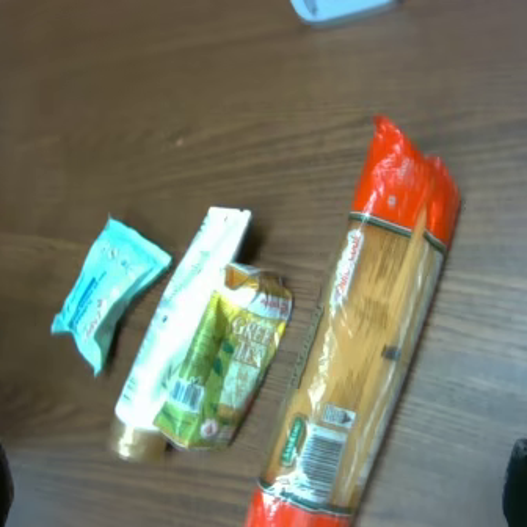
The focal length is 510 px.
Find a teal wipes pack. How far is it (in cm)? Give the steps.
Position in the image: (126, 264)
Endpoints: (75, 339), (141, 238)
Apparent size = sqrt((141 - 75)^2 + (339 - 238)^2) = 121 px
Actual size: about 11.1 cm
Depth = focal length * actual size / apparent size = 510 * 11.1 / 121 = 46.8 cm
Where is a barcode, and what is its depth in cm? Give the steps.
Position in the image: (325, 441)
Endpoints: (309, 499), (328, 428)
Apparent size = sqrt((328 - 309)^2 + (499 - 428)^2) = 73 px
Actual size: about 4.4 cm
Depth = focal length * actual size / apparent size = 510 * 4.4 / 73 = 30.7 cm
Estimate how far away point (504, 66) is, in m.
0.358
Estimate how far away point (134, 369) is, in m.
0.394
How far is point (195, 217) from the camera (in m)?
0.465
